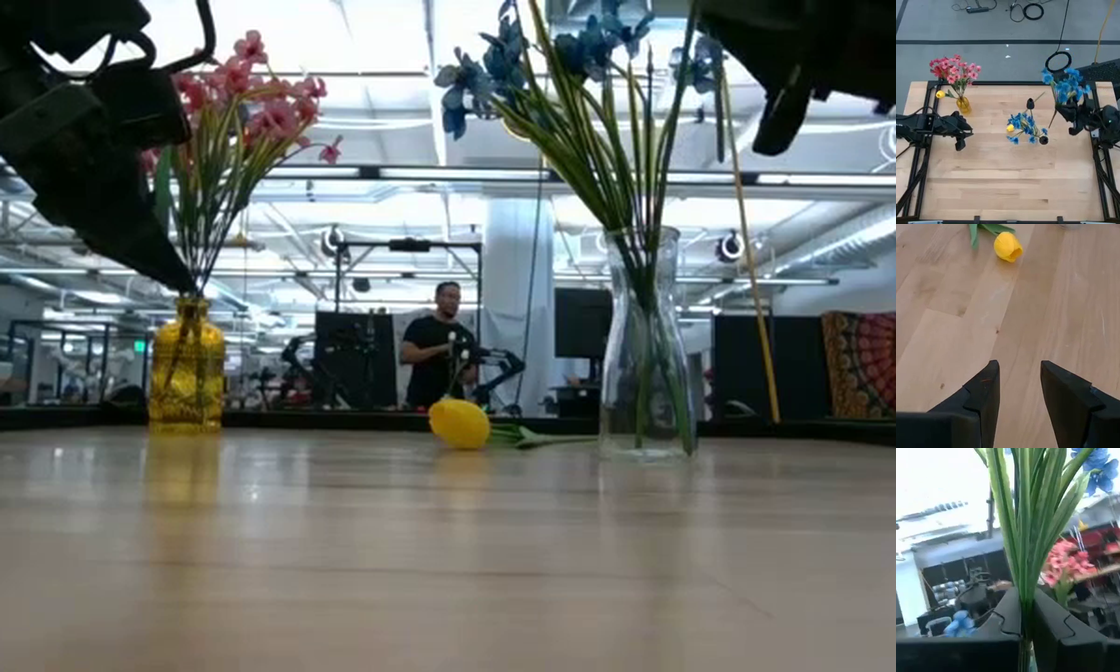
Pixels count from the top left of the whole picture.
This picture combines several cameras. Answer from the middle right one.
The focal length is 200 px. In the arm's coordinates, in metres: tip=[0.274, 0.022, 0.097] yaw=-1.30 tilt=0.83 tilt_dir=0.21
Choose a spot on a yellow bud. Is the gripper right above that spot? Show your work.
Yellow bud: pixel (1008, 246)
Going straight down, the gripper lands at: (1005, 405)
Gap right in the image ~ 0.003 m
Gap up in the image ~ 0.185 m
Image right, in the arm's axes = (cos(yaw), sin(yaw)) = (cos(-1.30), sin(-1.30)) = (0.267, -0.964)
Image up, in the arm's axes = (-sin(yaw), cos(yaw)) = (0.964, 0.267)
Move = gap right * image right + gap up * image up = 0.003 * (0.267, -0.964) + 0.185 * (0.964, 0.267) = (0.179, 0.047) m
Goal = tip + move = (0.274, 0.022) + (0.179, 0.047) = (0.453, 0.069) m
Distance to move = sqrt(0.179**2 + 0.047**2) = 0.185 m
Lined up (within 0.02 m)? 0.185 >= 0.02, so no
